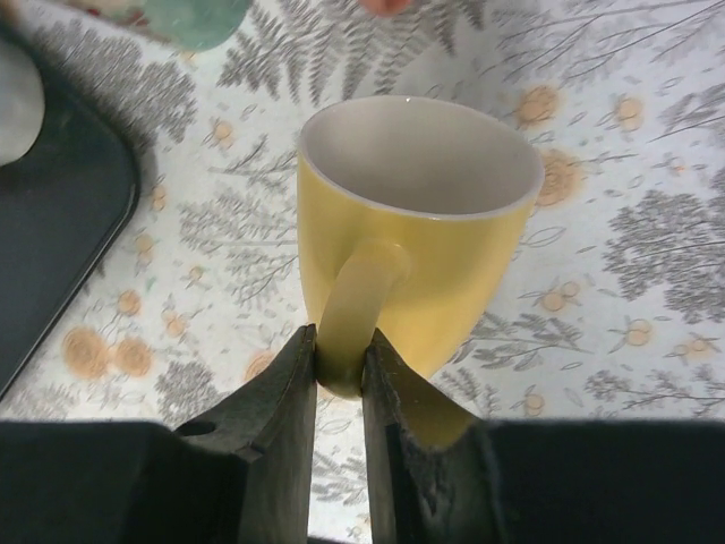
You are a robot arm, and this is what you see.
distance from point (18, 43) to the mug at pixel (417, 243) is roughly 0.334 m
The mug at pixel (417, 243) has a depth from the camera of 0.137 m.
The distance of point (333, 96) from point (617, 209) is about 0.168 m.
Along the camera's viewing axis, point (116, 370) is 0.344 m out.
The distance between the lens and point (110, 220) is 0.325 m.
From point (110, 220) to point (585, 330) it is 0.307 m.
